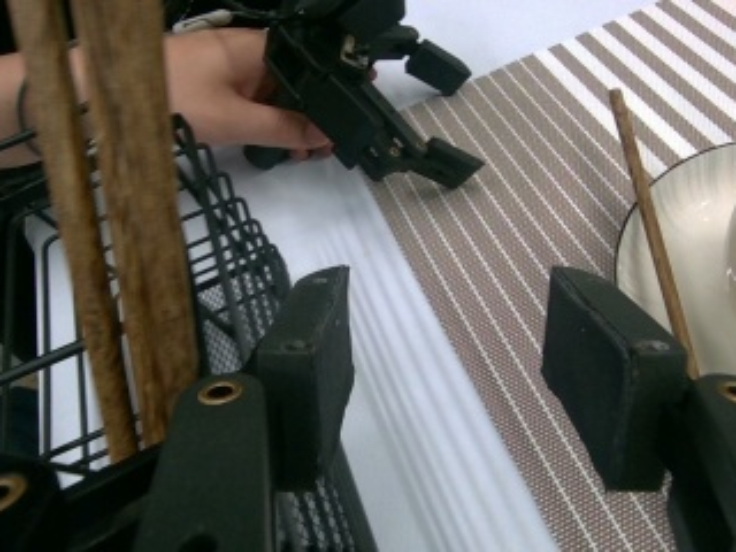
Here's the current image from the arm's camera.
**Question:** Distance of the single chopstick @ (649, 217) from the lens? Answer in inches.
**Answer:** 8.8 inches

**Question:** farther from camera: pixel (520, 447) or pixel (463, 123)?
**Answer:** Pixel (463, 123)

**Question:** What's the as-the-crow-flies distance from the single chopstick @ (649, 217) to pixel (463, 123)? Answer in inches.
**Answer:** 5.8 inches

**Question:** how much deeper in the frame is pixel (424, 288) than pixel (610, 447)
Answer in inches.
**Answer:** 8.0 inches

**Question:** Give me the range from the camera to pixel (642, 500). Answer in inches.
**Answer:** 7.9 inches

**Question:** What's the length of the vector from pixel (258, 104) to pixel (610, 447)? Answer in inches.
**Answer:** 10.4 inches

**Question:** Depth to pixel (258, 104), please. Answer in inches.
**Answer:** 11.2 inches

